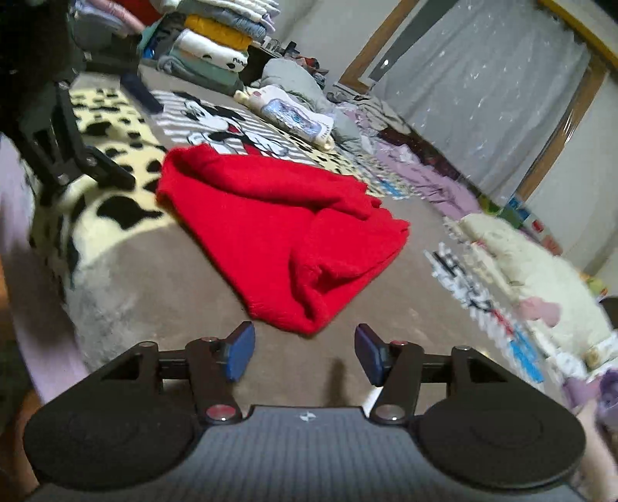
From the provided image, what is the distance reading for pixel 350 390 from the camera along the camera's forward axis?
0.545 ft

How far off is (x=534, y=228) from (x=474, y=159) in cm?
60.2

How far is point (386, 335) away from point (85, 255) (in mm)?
226

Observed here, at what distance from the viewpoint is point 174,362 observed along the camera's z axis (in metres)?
0.078

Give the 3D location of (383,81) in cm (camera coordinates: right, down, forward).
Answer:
(53.6, -123.4, 164.7)

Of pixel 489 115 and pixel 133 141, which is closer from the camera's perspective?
pixel 133 141

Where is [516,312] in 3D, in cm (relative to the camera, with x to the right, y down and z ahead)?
(62.9, 15.3, 68.0)

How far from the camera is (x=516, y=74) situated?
3.822 ft

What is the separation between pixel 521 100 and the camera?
3.958ft

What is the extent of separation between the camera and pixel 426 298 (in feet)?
1.119

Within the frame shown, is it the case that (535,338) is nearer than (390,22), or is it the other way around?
(535,338)

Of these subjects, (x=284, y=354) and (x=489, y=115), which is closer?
(x=284, y=354)

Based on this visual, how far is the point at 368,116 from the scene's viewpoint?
147.0 centimetres

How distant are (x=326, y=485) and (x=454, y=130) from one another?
1942 mm

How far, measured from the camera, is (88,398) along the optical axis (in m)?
0.049

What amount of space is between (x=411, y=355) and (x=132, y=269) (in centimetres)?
14.9

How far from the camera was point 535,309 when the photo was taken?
0.673 metres

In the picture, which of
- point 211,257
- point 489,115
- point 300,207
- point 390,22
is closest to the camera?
point 211,257

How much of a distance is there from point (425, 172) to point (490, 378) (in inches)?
60.14

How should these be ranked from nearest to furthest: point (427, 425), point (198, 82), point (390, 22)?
point (427, 425), point (198, 82), point (390, 22)

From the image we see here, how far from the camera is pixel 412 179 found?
1.333 m

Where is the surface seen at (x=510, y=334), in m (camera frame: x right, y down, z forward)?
(0.430, 0.153, 0.479)

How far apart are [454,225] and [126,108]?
4.246ft
